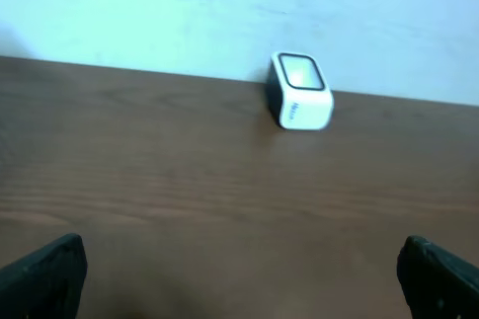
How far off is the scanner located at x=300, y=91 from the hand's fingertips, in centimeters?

44.3 cm

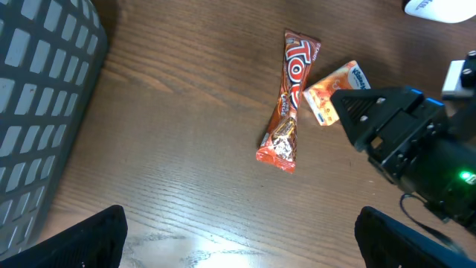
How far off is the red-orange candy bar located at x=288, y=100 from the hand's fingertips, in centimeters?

23.5 cm

